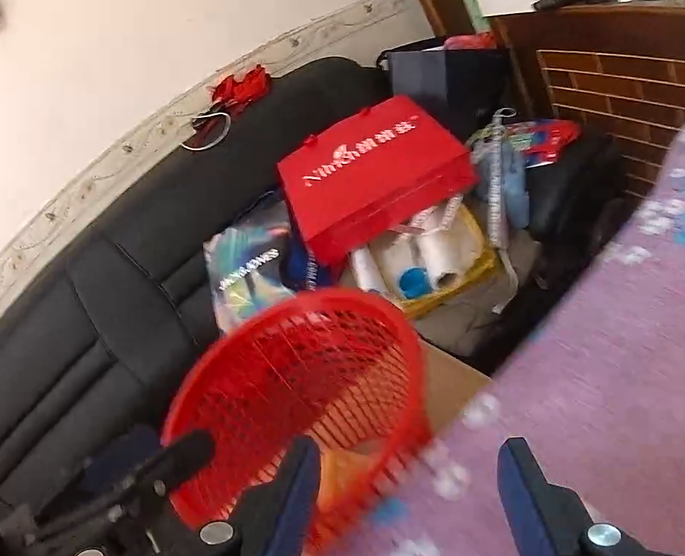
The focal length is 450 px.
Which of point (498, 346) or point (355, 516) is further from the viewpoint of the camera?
point (498, 346)

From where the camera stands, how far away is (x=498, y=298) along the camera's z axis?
2.377 feet

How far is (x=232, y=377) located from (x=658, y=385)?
318 mm

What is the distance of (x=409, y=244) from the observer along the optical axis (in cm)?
83.4

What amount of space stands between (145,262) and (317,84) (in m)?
0.64

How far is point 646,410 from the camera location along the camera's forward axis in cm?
19.0

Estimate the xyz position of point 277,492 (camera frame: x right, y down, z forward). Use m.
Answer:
(-0.016, 0.047, 0.092)

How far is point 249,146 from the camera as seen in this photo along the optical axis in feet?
3.59

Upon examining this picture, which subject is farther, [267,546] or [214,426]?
[214,426]

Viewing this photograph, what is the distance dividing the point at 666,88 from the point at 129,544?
1.01 meters

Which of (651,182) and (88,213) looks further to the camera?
(88,213)

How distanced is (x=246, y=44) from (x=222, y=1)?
0.553ft

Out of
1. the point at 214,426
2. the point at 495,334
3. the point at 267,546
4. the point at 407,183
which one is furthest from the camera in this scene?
the point at 407,183

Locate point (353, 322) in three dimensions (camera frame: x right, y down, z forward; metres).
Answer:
(0.008, 0.034, 0.344)

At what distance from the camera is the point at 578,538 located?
0.07 m

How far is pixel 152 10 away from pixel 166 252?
0.74 m

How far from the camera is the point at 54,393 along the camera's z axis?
0.96 meters

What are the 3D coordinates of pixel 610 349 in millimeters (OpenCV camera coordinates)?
(158, 40, 230)

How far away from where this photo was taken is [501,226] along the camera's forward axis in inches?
31.17

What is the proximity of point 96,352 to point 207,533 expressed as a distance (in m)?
1.09

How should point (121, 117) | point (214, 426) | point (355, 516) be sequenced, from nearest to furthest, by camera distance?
point (355, 516) < point (214, 426) < point (121, 117)

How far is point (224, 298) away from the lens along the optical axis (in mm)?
969

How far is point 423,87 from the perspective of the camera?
1.02 m
